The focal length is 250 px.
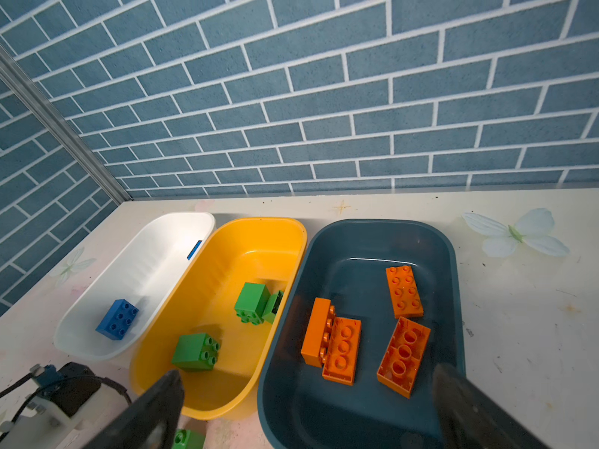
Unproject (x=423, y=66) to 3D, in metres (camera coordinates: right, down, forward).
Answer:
(0.170, -0.201, 0.348)

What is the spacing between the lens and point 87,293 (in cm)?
38.7

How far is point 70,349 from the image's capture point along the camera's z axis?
0.32m

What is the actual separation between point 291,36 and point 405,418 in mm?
460

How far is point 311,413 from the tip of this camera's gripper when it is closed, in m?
0.20

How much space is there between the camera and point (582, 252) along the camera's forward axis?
11.39 inches

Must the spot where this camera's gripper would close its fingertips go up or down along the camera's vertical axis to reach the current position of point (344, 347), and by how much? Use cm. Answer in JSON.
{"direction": "down", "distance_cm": 7.4}

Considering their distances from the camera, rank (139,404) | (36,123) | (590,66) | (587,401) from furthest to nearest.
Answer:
(36,123), (590,66), (587,401), (139,404)

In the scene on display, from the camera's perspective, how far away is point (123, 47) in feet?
1.55

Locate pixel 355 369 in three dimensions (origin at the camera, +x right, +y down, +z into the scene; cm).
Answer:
(5.9, 14.4, 26.1)

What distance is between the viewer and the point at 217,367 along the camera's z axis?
1.025 feet

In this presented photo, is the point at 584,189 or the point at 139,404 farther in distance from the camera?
the point at 584,189

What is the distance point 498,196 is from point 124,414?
478 millimetres

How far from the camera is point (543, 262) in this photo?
295 millimetres

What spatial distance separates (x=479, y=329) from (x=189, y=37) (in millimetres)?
558

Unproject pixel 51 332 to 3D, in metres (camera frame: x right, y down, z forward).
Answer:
(-0.436, 0.179, 0.450)

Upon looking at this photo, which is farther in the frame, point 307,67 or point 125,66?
point 125,66

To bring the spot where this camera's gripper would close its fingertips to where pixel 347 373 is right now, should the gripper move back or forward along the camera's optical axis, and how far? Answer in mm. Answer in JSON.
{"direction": "forward", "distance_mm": 164}

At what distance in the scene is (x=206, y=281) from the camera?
0.38 meters

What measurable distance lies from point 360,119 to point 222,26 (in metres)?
0.25

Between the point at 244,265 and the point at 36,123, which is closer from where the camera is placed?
the point at 244,265

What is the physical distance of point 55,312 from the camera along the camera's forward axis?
48.7cm

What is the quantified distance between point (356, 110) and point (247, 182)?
29.7 centimetres

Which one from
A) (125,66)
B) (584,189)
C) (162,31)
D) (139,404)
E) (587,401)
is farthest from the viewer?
(125,66)

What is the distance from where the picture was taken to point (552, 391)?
213 mm

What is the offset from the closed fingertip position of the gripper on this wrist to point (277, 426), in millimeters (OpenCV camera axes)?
(-20, 109, 120)

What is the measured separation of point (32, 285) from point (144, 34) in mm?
601
